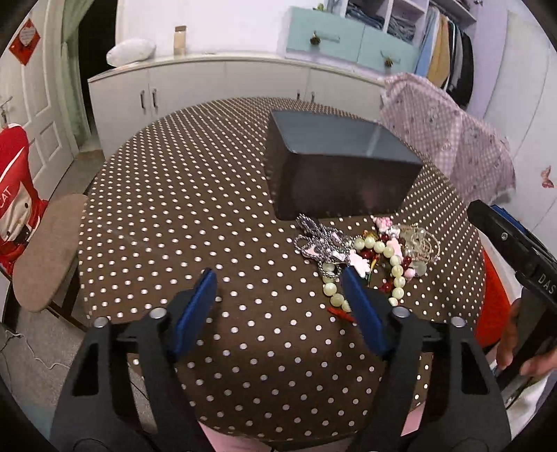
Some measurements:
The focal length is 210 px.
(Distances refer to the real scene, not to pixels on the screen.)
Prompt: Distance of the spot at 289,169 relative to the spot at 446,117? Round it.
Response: 85 centimeters

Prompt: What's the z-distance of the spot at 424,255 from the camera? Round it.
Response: 17 centimeters

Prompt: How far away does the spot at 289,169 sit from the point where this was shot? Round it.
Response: 15 centimeters

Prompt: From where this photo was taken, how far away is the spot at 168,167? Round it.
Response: 22 centimeters

